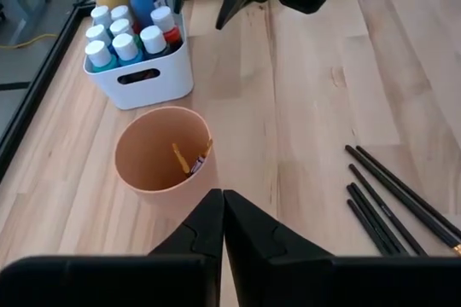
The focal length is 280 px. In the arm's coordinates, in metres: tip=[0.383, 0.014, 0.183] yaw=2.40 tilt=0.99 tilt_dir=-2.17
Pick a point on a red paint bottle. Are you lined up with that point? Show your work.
Red paint bottle: at (160, 15)
Going straight down, the gripper lands at: (251, 290)
Error right in the picture ≈ -0.075 m
Error up in the picture ≈ 0.298 m
Picture right, in the arm's axes = (cos(yaw), sin(yaw)) = (cos(2.40), sin(2.40)) = (-0.737, 0.675)
Picture up, in the arm's axes = (-sin(yaw), cos(yaw)) = (-0.675, -0.737)
Move = error right * picture right + error up * picture up = -0.075 * (-0.737, 0.675) + 0.298 * (-0.675, -0.737) = (-0.146, -0.270) m
Goal = tip + move = (0.383, 0.014) + (-0.146, -0.270) = (0.237, -0.256) m
Distance to move = sqrt((-0.146)^2 + (-0.270)^2) = 0.307 m
Lined up (within 0.02 m)? 0.307 >= 0.02, so no
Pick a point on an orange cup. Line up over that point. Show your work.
Orange cup: at (149, 170)
Going straight down, the gripper lands at: (251, 290)
Error right in the picture ≈ -0.076 m
Error up in the picture ≈ 0.085 m
Picture right, in the arm's axes = (cos(yaw), sin(yaw)) = (cos(2.40), sin(2.40)) = (-0.737, 0.675)
Picture up, in the arm's axes = (-sin(yaw), cos(yaw)) = (-0.675, -0.737)
Move = error right * picture right + error up * picture up = -0.076 * (-0.737, 0.675) + 0.085 * (-0.675, -0.737) = (-0.001, -0.114) m
Goal = tip + move = (0.383, 0.014) + (-0.001, -0.114) = (0.382, -0.100) m
Distance to move = sqrt((-0.001)^2 + (-0.114)^2) = 0.114 m
Lined up to begin with (within 0.02 m)? 0.114 >= 0.02, so no
